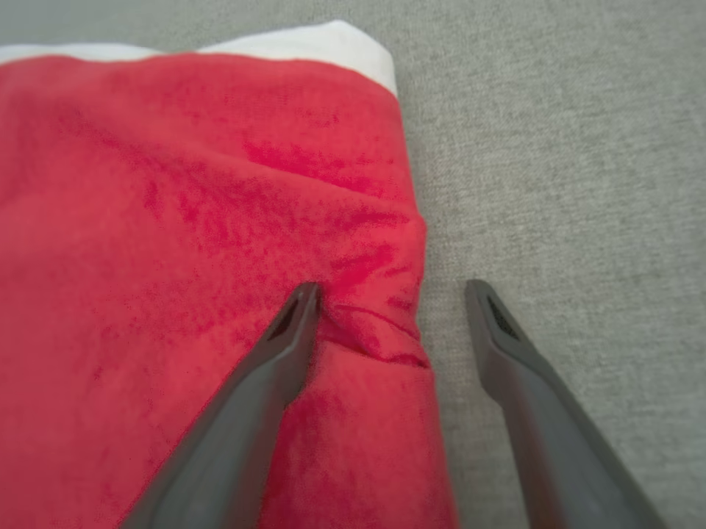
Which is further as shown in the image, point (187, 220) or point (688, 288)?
point (187, 220)

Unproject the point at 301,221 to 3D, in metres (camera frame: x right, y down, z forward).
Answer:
(-0.014, -0.012, 0.104)

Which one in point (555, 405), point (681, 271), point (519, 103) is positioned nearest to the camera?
point (555, 405)

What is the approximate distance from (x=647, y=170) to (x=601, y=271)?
0.033m

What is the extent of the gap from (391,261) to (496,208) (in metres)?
0.036

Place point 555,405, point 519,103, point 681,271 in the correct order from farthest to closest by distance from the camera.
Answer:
point 519,103 → point 681,271 → point 555,405

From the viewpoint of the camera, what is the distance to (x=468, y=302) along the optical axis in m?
0.095

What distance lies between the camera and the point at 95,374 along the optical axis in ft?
0.358

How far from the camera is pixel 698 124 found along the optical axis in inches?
3.69

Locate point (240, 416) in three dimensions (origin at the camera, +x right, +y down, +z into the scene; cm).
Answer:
(-2.1, 2.8, 6.9)

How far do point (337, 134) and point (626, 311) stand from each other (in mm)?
90

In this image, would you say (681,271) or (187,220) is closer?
(681,271)

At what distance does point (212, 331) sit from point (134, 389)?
0.027m

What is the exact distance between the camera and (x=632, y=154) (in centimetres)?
9.6

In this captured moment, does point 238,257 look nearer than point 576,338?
No

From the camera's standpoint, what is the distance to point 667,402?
0.079 meters

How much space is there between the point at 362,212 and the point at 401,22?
0.293ft

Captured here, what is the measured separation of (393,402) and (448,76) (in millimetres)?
106

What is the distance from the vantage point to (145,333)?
112mm

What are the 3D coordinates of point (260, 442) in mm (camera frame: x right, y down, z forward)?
(-17, 34, 70)

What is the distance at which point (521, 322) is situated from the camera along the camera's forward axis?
0.092m

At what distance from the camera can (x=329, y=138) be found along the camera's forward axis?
0.104 meters

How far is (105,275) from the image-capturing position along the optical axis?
115 millimetres
